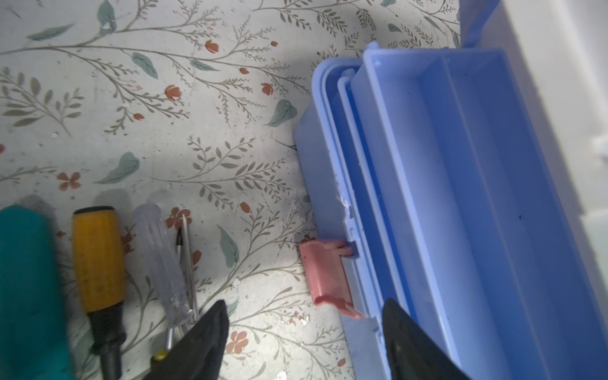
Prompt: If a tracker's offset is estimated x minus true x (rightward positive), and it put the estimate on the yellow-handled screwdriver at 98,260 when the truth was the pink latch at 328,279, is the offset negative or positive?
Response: negative

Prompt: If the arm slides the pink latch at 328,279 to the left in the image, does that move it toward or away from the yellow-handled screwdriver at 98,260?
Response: toward

